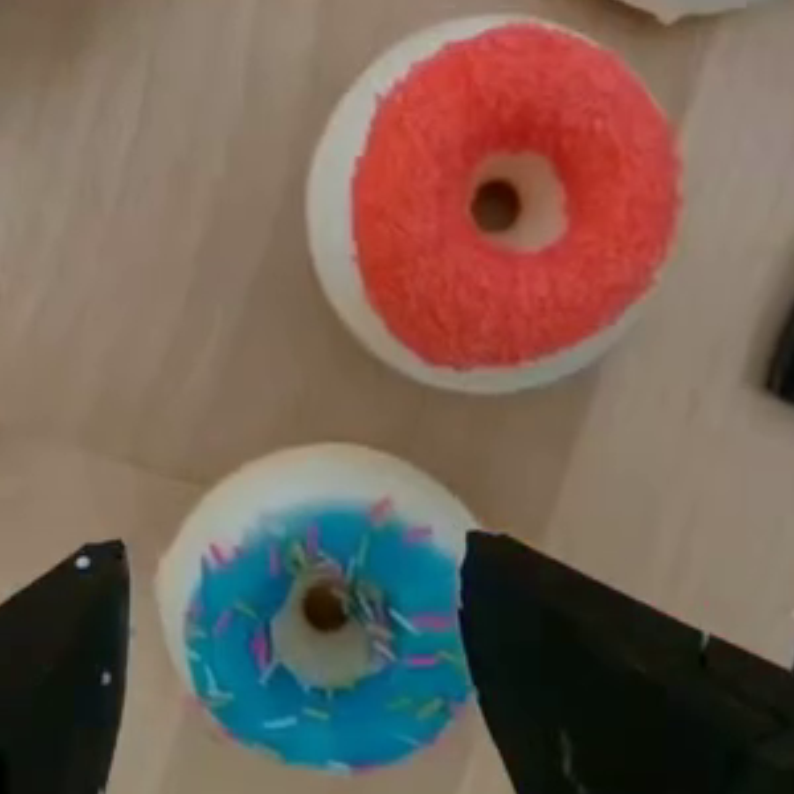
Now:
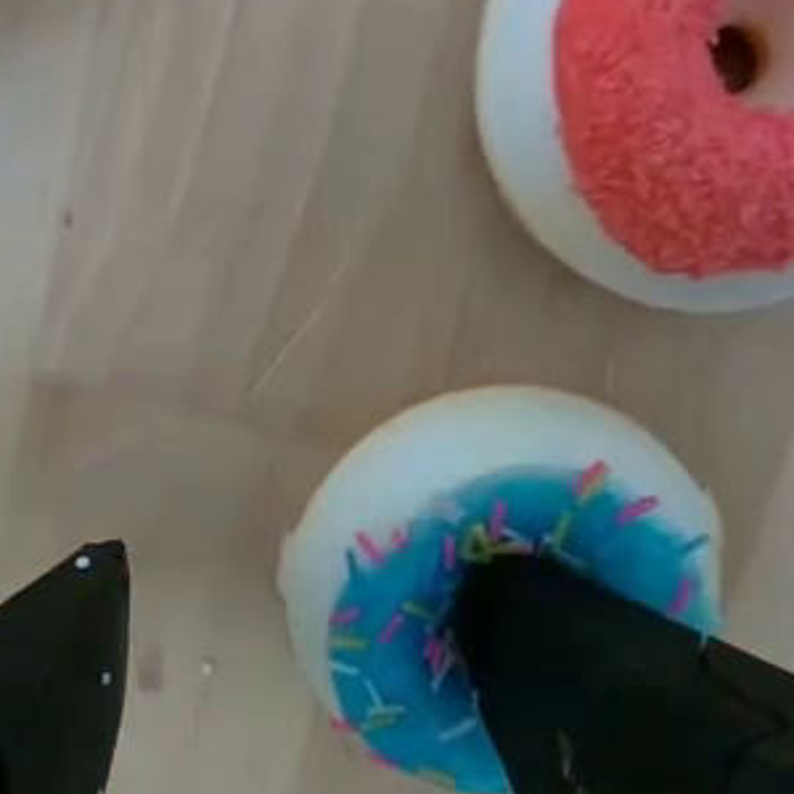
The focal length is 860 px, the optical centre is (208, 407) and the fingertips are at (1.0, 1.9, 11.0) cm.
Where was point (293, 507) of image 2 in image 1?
[168, 532]
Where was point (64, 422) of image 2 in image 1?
out of view
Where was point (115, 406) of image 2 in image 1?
[31, 447]
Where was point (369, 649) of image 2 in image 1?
[210, 640]
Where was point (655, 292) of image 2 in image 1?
[436, 378]
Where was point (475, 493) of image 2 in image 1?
[293, 523]
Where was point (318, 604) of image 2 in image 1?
[181, 605]
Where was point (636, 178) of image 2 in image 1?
[408, 297]
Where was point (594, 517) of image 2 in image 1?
[385, 542]
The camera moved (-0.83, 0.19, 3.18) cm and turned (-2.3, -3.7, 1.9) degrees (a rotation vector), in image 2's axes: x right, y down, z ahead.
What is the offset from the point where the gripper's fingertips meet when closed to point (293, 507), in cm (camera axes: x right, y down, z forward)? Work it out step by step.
Same point in image 1: (168, 532)
Lens distortion: small
Corrected for the turn = (168, 532) rotated by (2.3, 3.7, -1.9) degrees = (227, 497)
Disparity in x = 227 - 293 = -66 px
Pixels from centre = 227 - 208 = 19 px
Depth = (focal length · move right - pixels from centre · move ahead) / disparity = (860 · (-0.83) - 19 · 3.18) / (-66) = (-713.8 - 60.42) / (-66) = -774.22 / (-66) = 11.7 cm
Right of the camera = (x - centre x) · depth / focal length = (293 - 208) · 11.7 / 860 = 1.2 cm
Down from the camera = (y - centre y) · depth / focal length = (507 - 407) · 11.7 / 860 = 1.4 cm
Offset = (right, down, depth) - fingertips = (1.2, 1.4, 11.7) - (1.0, 1.9, 11.0) = (0.2, -0.5, 0.7) cm
Would the fingertips close on that exact spot? maybe
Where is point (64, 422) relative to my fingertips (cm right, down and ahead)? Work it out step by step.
Same point in image 1: out of view, so can't triangulate
Depth ≈ 11.8 cm
Right of the camera = (x - centre x) · depth / focal length = (64 - 208) · 11.8 / 860 = -2.0 cm
Down from the camera = (y - centre y) · depth / focal length = (422 - 407) · 11.8 / 860 = 0.2 cm
Offset = (right, down, depth) - fingertips = (-2.0, 0.2, 11.8) - (1.0, 1.9, 11.0) = (-3.0, -1.7, 0.8) cm
Would the fingertips close on that exact spot? maybe
